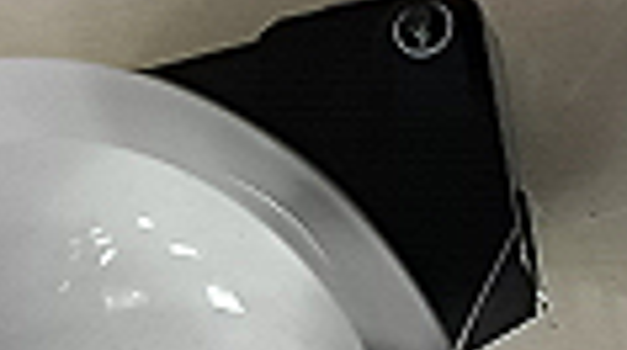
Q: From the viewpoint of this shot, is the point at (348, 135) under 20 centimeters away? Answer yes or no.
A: no
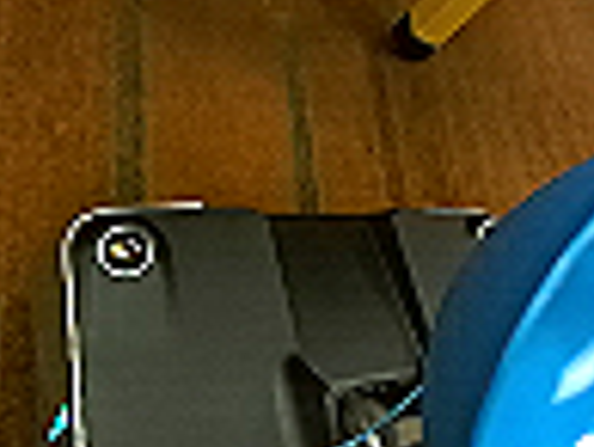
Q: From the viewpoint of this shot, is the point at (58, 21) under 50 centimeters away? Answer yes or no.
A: no
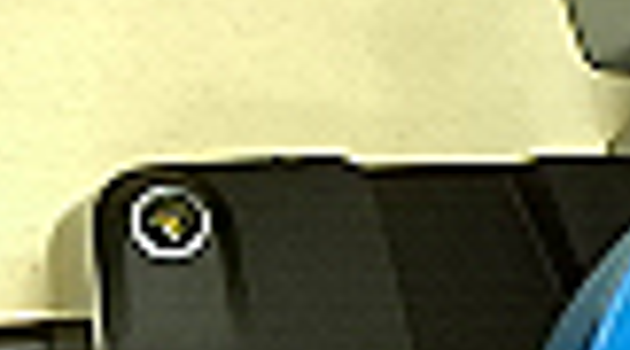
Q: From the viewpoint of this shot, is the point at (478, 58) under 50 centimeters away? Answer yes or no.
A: no
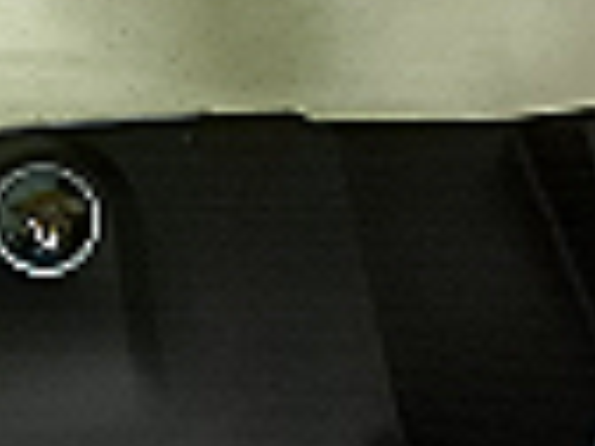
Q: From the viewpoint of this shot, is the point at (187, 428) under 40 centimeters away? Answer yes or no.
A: yes
